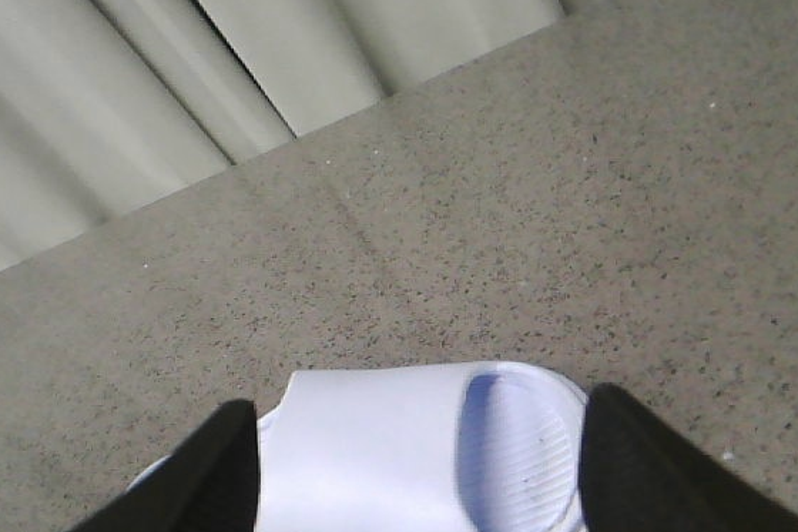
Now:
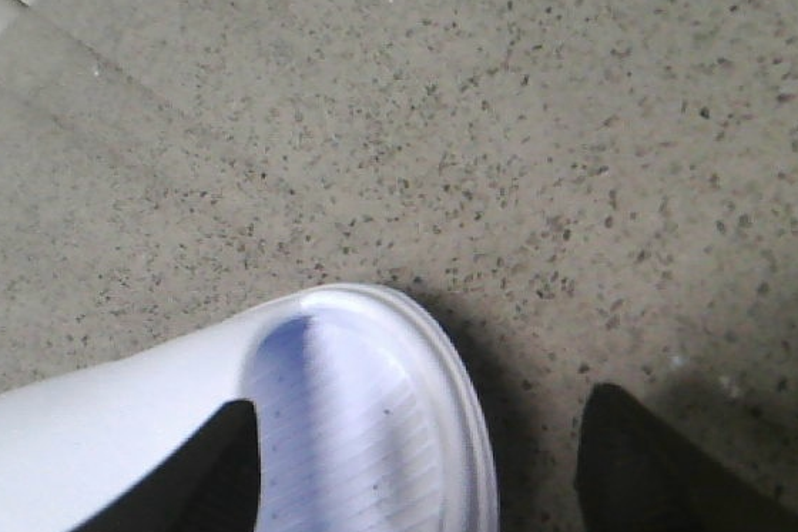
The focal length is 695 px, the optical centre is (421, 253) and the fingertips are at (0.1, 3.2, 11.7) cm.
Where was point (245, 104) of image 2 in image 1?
[461, 244]
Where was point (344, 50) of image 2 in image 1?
[540, 227]
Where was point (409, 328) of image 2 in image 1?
[569, 392]
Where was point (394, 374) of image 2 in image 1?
[550, 418]
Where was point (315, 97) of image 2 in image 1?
[514, 251]
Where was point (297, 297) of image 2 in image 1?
[493, 362]
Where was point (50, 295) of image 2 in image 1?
[287, 334]
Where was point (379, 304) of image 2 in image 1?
[551, 377]
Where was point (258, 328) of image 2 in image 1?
[469, 372]
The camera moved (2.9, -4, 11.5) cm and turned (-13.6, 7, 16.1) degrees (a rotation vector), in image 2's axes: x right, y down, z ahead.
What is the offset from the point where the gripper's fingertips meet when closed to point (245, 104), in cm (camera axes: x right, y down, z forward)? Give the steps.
Match in image 1: (461, 244)
Lens distortion: small
With the camera's turn undone = (461, 244) rotated by (13.6, -7, -16.1) degrees = (349, 78)
Shift in x = 349 − 245 = 104 px
Pixels from centre = 349 − 421 = -72 px
Depth = (focal length × move right − pixels from centre × move ahead) / shift = (695 × 2.9 − (-72) × 11.5) / 104 = (2015.5 − (-828)) / 104 = 2843.5 / 104 = 27.3 cm
Right of the camera = (x − centre x) × depth / focal length = (245 − 421) × 27.3 / 695 = -6.9 cm
Down from the camera = (y − centre y) × depth / focal length = (104 − 253) × 27.3 / 695 = -5.9 cm
From the fingertips = (right, down, depth) − fingertips = (-6.9, -5.9, 27.3) − (0.1, 3.2, 11.7) = (-7.0, -9.1, 15.6) cm
Would the fingertips close on that exact spot? no
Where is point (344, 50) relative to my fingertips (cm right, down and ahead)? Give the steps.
Match in image 1: (540, 227)
Lens distortion: small
With the camera's turn undone = (540, 227) rotated by (13.6, -7, -16.1) degrees = (422, 39)
Shift in x = 422 − 344 = 78 px
Pixels from centre = 422 − 421 = 1 px
Depth = (focal length × move right − pixels from centre × move ahead) / shift = (695 × 2.9 − 1 × 11.5) / 78 = (2015.5 − 11.5) / 78 = 2004 / 78 = 25.7 cm
Right of the camera = (x − centre x) × depth / focal length = (344 − 421) × 25.7 / 695 = -2.8 cm
Down from the camera = (y − centre y) × depth / focal length = (50 − 253) × 25.7 / 695 = -7.5 cm
From the fingertips = (right, down, depth) − fingertips = (-2.8, -7.5, 25.7) − (0.1, 3.2, 11.7) = (-2.9, -10.7, 14.0) cm
Would the fingertips close on that exact spot? no
